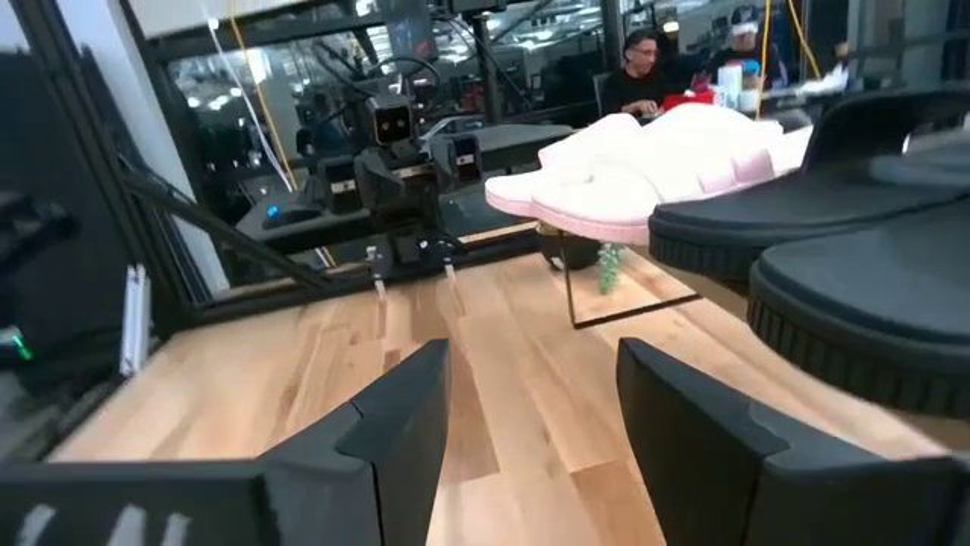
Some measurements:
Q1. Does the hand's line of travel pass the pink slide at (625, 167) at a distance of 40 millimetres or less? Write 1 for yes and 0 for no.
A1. 0

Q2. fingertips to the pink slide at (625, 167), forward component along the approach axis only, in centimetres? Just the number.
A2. 19.1

